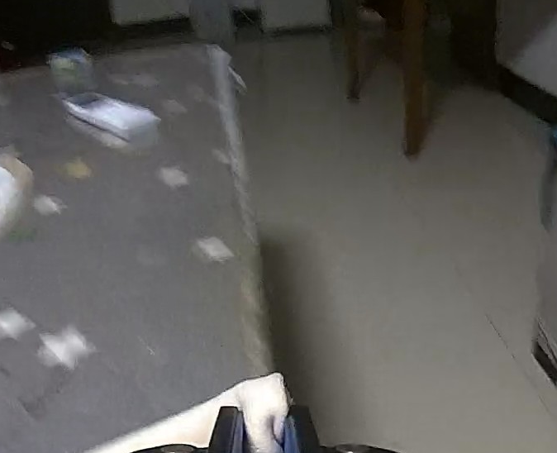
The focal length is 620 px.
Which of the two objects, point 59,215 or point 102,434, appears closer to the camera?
point 102,434

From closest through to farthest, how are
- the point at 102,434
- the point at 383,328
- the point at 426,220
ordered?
the point at 102,434, the point at 383,328, the point at 426,220

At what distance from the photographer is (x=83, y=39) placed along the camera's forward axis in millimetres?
4665

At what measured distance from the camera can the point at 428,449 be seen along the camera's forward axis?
1.065m

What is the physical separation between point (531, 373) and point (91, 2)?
4.453 meters

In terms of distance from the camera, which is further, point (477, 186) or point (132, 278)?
point (477, 186)

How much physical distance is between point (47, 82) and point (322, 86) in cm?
237.0

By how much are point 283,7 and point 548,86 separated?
2.479 metres

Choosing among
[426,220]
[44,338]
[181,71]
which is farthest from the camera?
[426,220]

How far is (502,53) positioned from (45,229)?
9.315 ft

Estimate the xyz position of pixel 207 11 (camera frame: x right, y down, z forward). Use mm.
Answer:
(-555, -1715, 4658)

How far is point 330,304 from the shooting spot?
1.502m

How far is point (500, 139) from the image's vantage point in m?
2.425

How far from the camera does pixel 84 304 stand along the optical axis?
0.374m

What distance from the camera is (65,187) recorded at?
0.541m

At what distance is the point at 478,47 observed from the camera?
10.122ft

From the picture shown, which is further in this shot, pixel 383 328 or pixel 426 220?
pixel 426 220

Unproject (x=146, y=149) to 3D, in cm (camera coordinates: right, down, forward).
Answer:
(-13.2, -7.9, 60.6)

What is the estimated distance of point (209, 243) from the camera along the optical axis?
43.0 centimetres

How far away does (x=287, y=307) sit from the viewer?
59.27 inches

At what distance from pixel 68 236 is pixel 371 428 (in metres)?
0.844

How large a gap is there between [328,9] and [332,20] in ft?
0.335

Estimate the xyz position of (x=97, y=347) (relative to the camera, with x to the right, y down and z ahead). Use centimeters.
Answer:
(-10.3, 6.8, 33.4)
